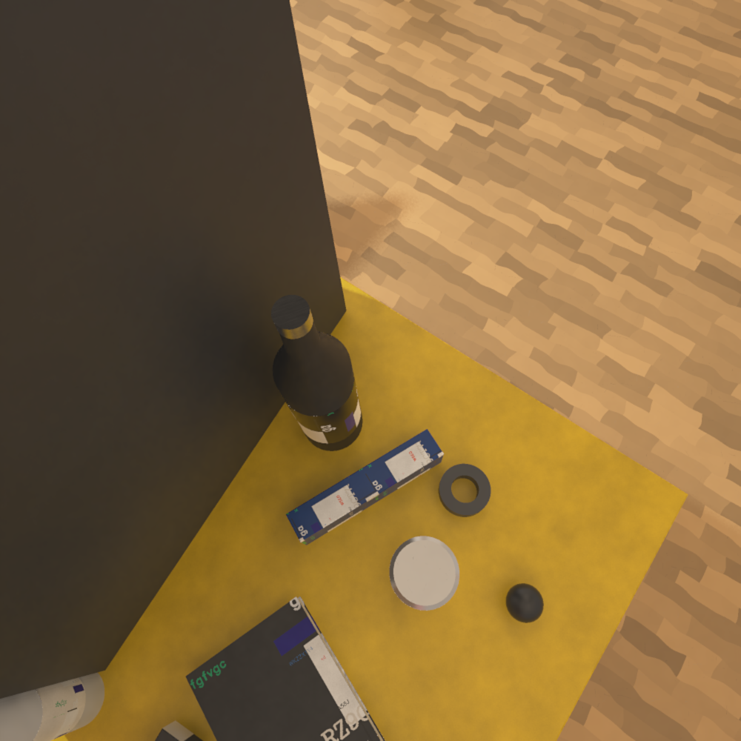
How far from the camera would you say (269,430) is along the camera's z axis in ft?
2.337

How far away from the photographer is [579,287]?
1.614m

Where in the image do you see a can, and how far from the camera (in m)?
[424,573], 0.528 m

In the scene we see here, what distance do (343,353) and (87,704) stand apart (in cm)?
44.9

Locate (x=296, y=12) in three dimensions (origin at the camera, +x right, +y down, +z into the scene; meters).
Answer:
(-0.272, -1.322, 2.082)

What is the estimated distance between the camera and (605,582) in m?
0.630

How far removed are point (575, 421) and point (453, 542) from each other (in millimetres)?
931

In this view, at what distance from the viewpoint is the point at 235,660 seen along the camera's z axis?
1.949ft

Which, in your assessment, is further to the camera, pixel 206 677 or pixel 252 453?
pixel 252 453

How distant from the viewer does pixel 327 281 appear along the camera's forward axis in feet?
2.159

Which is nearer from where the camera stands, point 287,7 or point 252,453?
point 287,7

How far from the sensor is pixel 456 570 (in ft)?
1.733

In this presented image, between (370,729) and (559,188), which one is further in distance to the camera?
(559,188)

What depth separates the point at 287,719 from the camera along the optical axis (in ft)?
1.877

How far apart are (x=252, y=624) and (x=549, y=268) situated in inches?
52.58

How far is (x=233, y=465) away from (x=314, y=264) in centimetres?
25.7

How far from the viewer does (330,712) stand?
0.573 meters

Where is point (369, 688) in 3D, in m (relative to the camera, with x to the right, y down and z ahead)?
(-0.001, 0.340, 0.603)
